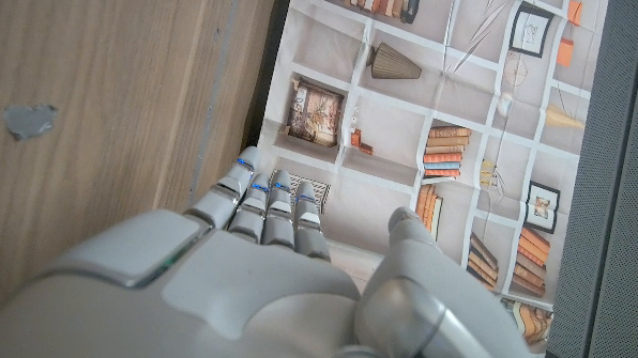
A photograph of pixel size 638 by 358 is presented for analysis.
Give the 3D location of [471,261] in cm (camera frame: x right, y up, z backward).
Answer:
(38.5, -19.2, -57.8)

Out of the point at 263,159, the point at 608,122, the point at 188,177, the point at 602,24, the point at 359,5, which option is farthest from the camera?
the point at 608,122

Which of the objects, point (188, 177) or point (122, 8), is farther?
point (188, 177)

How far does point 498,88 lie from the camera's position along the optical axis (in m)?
0.61

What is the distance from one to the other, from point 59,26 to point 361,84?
1.745ft

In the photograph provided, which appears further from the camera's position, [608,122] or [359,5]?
[608,122]

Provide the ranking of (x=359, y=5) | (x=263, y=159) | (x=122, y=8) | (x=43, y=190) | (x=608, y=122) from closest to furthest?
(x=43, y=190)
(x=122, y=8)
(x=263, y=159)
(x=359, y=5)
(x=608, y=122)

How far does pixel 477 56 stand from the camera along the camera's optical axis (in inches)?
23.84

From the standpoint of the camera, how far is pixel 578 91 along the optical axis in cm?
62.7

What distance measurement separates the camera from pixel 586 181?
1146mm

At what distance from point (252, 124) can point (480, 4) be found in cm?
63.4

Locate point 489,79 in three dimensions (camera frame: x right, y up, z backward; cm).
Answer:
(43.8, 23.5, -60.7)

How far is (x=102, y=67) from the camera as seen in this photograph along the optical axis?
161 millimetres

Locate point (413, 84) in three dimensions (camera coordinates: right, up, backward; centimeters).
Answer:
(23.6, 21.5, -59.4)

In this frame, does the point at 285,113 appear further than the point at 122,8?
Yes

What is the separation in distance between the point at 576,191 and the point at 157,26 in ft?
5.73

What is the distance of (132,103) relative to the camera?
0.19m

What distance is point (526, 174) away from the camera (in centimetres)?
61.1

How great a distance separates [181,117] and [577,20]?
96.8 centimetres

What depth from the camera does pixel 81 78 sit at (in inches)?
5.88

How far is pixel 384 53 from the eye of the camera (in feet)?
1.92

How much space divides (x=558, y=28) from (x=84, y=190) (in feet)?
3.24

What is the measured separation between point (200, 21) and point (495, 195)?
0.70 meters
